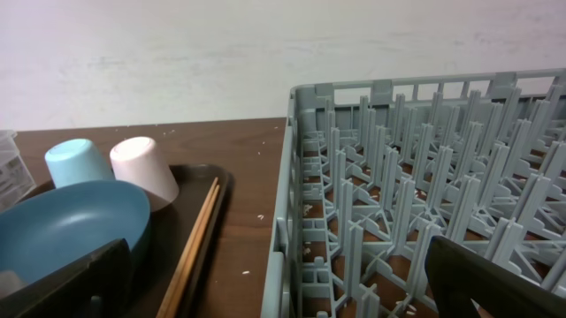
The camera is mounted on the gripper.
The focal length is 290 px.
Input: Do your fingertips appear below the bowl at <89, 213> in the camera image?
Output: yes
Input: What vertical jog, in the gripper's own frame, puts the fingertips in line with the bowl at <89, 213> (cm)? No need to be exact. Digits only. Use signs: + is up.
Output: -14
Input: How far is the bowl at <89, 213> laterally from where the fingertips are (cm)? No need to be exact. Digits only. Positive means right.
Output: -24
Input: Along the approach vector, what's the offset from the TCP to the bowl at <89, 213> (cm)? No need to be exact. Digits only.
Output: 23
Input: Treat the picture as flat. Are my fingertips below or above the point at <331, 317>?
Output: above
